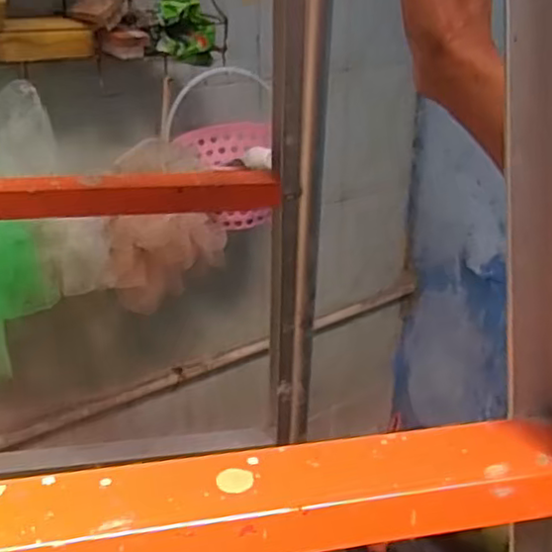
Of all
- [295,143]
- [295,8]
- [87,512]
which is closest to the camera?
[87,512]

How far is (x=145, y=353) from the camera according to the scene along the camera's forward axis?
1155 millimetres

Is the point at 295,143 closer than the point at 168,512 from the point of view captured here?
No

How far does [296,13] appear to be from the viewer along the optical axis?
43.9cm

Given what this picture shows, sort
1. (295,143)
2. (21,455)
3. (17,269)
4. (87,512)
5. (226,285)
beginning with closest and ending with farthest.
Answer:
(87,512)
(295,143)
(21,455)
(17,269)
(226,285)

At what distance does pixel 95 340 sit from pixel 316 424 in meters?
0.685

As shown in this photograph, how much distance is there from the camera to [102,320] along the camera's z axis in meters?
1.032

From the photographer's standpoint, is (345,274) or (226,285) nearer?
(226,285)

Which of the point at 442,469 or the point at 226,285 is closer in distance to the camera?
the point at 442,469

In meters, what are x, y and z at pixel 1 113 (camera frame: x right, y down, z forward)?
(-0.335, -0.199, 0.771)

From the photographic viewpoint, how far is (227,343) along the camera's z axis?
1231 millimetres

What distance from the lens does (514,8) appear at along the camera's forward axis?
20.5 cm

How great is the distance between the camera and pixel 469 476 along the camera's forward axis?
20.1 centimetres

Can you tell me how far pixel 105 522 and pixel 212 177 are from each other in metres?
0.365

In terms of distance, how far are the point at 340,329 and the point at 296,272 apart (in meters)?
0.940

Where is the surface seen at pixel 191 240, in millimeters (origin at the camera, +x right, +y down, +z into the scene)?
(-119, -49, 898)

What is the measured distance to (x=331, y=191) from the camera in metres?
1.341

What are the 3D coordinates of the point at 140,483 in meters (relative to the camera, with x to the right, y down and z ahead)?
(-0.040, 0.062, 0.190)

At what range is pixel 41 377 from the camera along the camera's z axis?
106.6cm

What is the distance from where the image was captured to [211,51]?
0.926 metres

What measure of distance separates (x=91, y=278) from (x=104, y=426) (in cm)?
37.8

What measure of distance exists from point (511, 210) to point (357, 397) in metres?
1.334

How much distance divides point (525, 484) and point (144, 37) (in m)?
0.770
